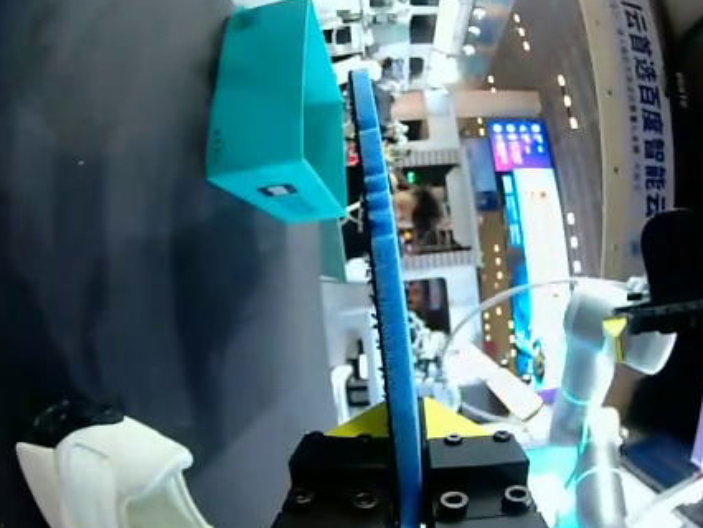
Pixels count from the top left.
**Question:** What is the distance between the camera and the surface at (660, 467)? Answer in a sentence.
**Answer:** The camera is 2.59 metres from the surface at (660, 467).

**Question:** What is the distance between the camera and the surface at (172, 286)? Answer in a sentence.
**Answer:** The camera is 0.35 metres from the surface at (172, 286).

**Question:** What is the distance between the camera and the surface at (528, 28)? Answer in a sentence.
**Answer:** The camera is 5.41 metres from the surface at (528, 28).

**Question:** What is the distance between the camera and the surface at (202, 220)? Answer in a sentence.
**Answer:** The camera is 0.42 metres from the surface at (202, 220).

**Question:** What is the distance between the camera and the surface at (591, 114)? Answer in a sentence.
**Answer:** The camera is 4.81 metres from the surface at (591, 114).

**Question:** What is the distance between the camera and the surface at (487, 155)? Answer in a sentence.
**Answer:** The camera is 6.73 metres from the surface at (487, 155).

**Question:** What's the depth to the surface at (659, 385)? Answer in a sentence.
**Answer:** I'd say 3.87 metres.

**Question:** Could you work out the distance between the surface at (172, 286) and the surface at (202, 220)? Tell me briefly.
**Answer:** Looks like 0.11 metres.

